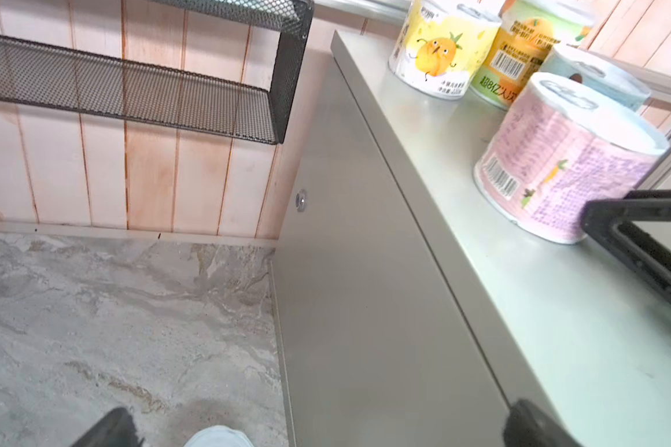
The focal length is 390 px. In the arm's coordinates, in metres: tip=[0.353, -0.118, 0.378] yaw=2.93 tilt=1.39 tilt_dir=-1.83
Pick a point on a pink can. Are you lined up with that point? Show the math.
Pink can: at (571, 150)
Going straight down, the gripper lands: below the picture
Offset right in the picture ≈ 0.123 m
Offset up in the picture ≈ 0.124 m
Picture right, in the arm's axes = (cos(yaw), sin(yaw)) = (cos(2.93), sin(2.93)) = (-0.978, 0.210)
Picture up, in the arm's axes = (-sin(yaw), cos(yaw)) = (-0.210, -0.978)
Move = offset right · picture right + offset up · picture up = 0.123 · (-0.978, 0.210) + 0.124 · (-0.210, -0.978) = (-0.146, -0.095) m
Goal = tip + move = (0.353, -0.118) + (-0.146, -0.095) = (0.207, -0.213) m
Distance to move = √((-0.146)² + (-0.095)²) = 0.174 m
Lined up (within 0.02 m)? 0.174 ≥ 0.02, so no
